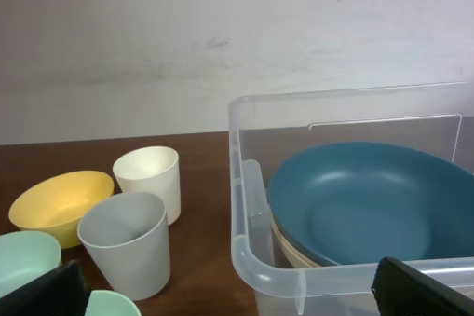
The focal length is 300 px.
Query: Is the yellow bowl at pixel [49, 209] positioned to the left or right of the gripper in this frame?
a) right
b) left
Result: b) left
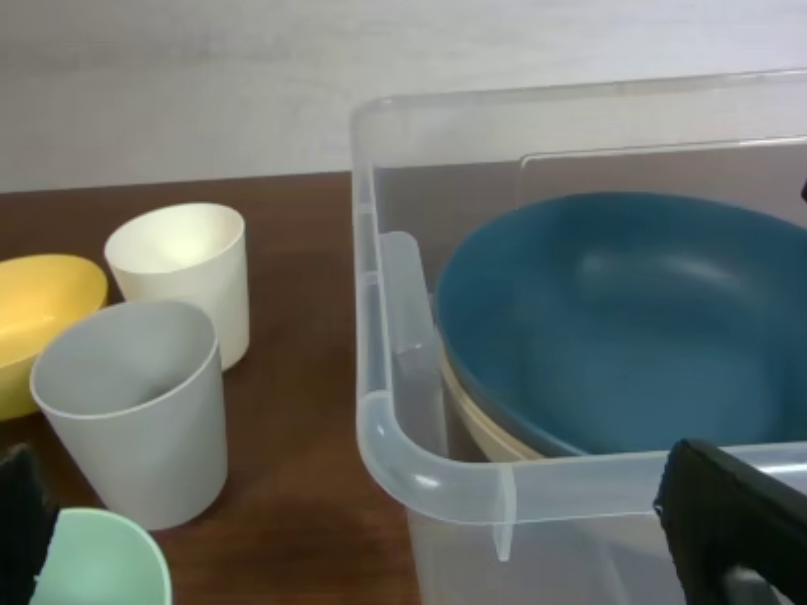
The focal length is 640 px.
Query: Is the cup at pixel [177, 250] positioned to the left or right of the gripper in this frame?
a) right
b) left
Result: b) left
